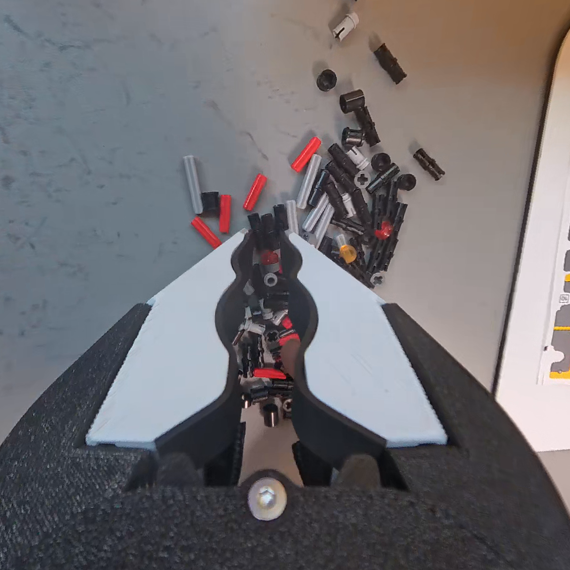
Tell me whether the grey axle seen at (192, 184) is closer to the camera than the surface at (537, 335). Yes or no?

yes

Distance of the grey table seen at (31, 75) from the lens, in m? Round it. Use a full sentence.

The grey table seen at (31, 75) has a depth from the camera of 0.13 meters.

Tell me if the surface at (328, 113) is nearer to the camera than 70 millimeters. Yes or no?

no

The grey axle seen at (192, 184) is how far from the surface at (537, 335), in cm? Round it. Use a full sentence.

The grey axle seen at (192, 184) lies at a distance from the surface at (537, 335) of about 19 centimeters.

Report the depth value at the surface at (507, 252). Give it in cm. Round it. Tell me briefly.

The depth of the surface at (507, 252) is 18 centimeters.

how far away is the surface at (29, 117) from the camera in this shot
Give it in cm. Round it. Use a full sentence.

From where the picture was taken, the surface at (29, 117) is about 13 centimeters away.

